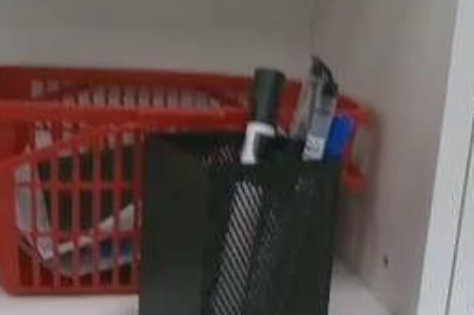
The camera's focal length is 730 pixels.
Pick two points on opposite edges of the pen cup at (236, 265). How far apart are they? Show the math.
True size ~ 9.4 cm
Edges: (140, 261), (331, 270)
Apparent size = sqrt((331 - 140)**2 + (270 - 261)**2) = 191 px
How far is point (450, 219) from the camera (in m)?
0.395
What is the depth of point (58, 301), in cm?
41.2
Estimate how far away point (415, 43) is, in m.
0.408
